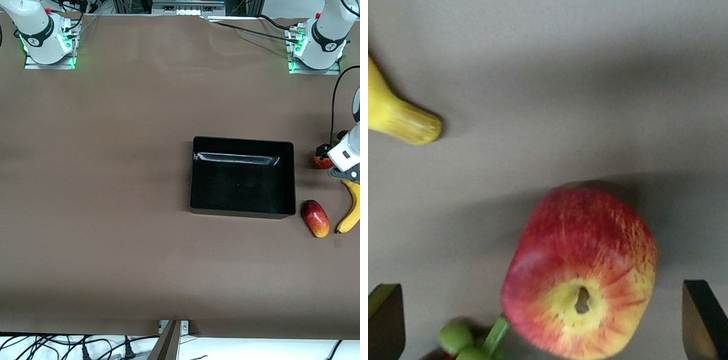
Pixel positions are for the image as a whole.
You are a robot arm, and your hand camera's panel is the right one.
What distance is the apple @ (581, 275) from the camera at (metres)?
Roughly 0.193 m.

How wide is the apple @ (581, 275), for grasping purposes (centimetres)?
6.0 cm or so.

